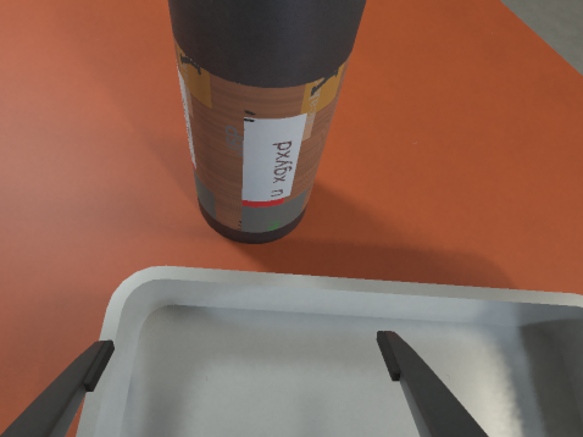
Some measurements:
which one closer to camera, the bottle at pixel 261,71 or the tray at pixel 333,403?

bottle

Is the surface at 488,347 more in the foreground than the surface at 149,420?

Nope

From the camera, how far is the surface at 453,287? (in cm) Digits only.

19.6

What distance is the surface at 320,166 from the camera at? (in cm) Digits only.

27.5

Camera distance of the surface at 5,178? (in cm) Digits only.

24.0

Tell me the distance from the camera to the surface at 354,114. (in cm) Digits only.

30.4

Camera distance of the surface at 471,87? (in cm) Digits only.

33.4

